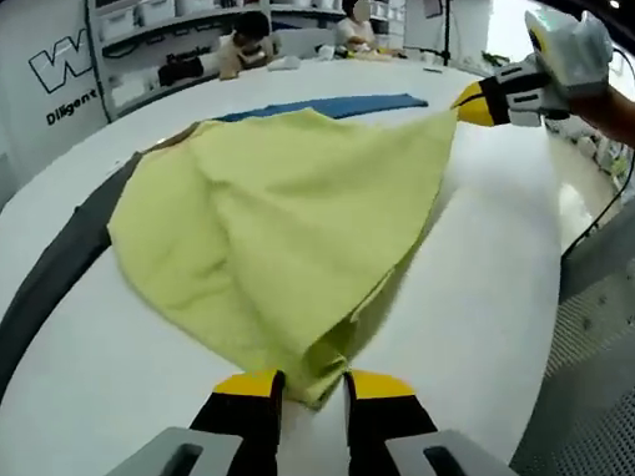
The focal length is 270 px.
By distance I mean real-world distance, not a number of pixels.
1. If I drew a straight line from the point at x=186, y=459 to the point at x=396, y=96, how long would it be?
Best guess: 62.8 centimetres.
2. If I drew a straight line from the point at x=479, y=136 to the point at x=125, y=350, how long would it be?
Best guess: 52.3 centimetres.
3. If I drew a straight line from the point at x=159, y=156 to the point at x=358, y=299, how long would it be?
Best guess: 34.8 centimetres.
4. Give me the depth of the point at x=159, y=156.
That's 32.4 centimetres.
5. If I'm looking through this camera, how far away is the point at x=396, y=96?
It's about 50.7 centimetres away.
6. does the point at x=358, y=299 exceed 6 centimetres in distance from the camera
Yes.
